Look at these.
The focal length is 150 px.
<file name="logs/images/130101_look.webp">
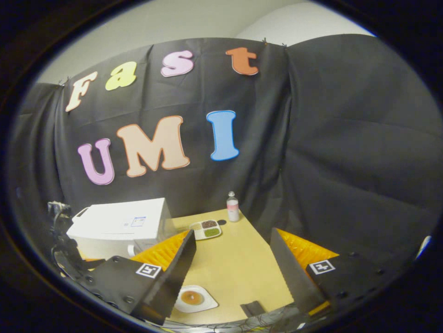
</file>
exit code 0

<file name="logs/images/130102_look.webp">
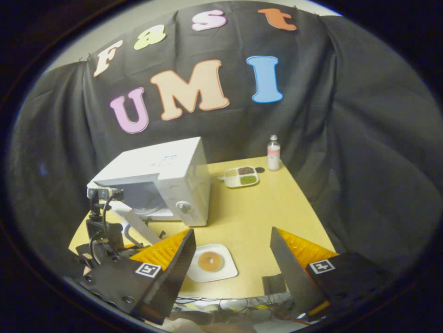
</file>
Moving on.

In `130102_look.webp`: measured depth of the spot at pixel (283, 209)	46.4 cm.
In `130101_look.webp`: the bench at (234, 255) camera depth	49.4 cm.
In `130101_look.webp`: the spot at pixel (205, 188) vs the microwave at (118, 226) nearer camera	The microwave at (118, 226).
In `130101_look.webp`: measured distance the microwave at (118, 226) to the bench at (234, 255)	46.3 cm.
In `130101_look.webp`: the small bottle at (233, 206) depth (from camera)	71.7 cm.
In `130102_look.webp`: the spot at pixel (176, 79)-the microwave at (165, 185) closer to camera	The microwave at (165, 185).
